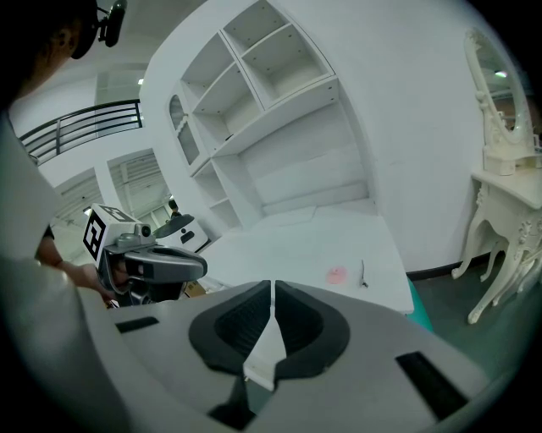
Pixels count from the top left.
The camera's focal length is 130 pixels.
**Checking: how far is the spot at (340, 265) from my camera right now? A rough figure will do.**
That's 30 centimetres.

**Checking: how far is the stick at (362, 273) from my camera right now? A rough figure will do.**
That's 25 centimetres.

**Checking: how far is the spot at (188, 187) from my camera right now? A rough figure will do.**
That's 134 centimetres.

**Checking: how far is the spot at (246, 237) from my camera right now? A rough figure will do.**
That's 74 centimetres.

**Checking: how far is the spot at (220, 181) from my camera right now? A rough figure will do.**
That's 70 centimetres.

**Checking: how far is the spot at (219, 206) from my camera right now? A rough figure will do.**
That's 92 centimetres.

